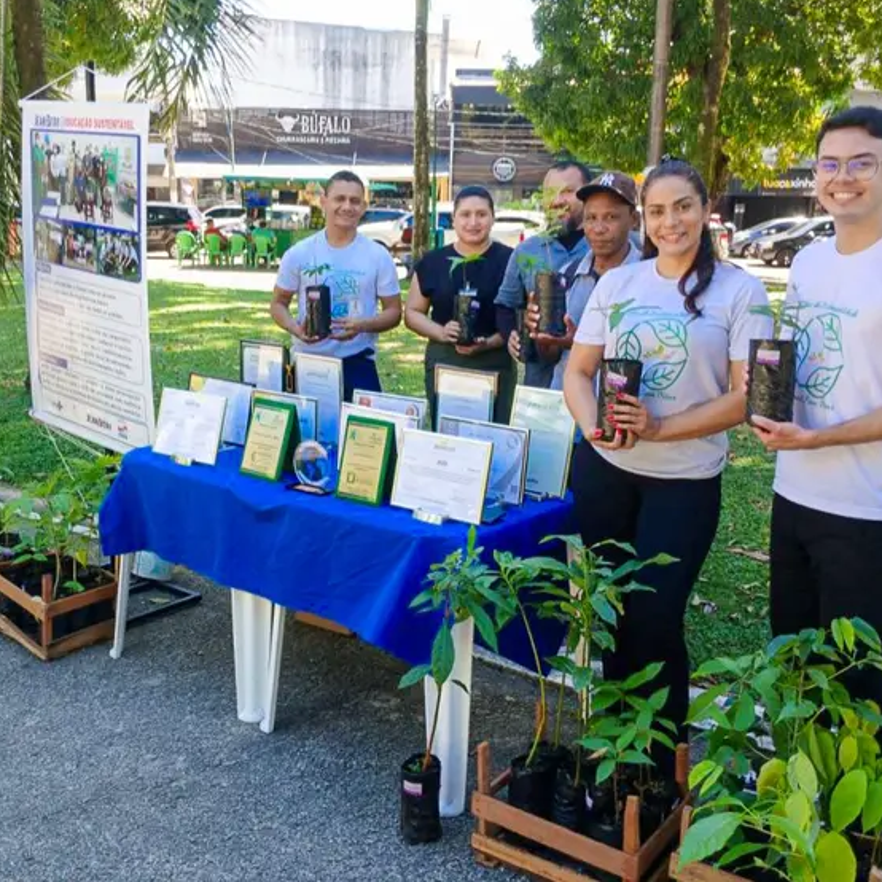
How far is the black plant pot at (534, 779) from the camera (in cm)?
276.4
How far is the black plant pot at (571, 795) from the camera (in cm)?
267.2
